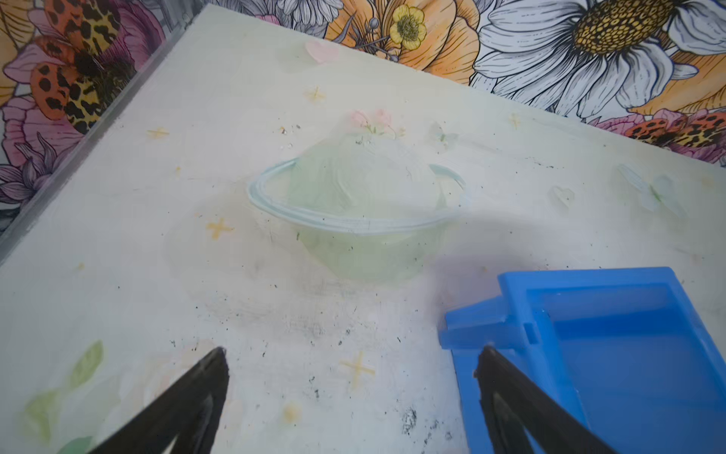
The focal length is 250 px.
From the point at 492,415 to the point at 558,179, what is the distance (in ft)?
1.36

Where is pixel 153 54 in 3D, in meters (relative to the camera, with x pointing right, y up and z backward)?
(-0.310, 0.239, -0.394)

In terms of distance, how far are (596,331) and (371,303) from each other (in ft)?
0.70

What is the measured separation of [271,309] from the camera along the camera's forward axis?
9.34 inches

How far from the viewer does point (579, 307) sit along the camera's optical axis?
9.54 inches

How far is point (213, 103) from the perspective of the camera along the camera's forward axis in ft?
1.06

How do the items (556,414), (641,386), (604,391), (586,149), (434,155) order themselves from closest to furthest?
(556,414) < (641,386) < (604,391) < (434,155) < (586,149)

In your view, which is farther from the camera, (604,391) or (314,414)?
(604,391)

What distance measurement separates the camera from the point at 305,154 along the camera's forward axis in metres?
0.32

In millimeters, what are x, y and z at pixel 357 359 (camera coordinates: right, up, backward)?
(3, -120, -233)

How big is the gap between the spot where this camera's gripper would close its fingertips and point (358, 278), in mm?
170

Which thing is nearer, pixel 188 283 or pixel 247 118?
pixel 188 283

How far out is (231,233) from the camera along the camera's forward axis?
26.0 centimetres

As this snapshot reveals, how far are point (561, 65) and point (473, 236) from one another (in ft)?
1.07

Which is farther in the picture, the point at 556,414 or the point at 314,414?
the point at 314,414

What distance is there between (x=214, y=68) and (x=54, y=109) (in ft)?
0.57

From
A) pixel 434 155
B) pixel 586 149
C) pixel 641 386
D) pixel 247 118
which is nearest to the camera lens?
pixel 641 386

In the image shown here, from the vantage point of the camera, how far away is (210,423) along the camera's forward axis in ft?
0.27

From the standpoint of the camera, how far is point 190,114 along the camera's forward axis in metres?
0.31

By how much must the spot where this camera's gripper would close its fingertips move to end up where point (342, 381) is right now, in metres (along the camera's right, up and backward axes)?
(-0.009, -0.082, -0.130)

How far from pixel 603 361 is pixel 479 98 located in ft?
1.21

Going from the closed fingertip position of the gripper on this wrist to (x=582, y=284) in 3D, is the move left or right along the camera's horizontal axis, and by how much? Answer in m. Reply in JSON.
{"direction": "right", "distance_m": 0.161}

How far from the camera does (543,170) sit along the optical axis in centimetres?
38.7

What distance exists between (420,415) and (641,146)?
0.59 metres

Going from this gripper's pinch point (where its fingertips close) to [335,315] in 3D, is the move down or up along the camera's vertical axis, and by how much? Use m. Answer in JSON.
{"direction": "down", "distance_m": 0.036}

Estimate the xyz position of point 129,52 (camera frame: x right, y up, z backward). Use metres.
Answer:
(-0.312, 0.217, -0.353)

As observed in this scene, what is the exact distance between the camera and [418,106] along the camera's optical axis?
395 millimetres
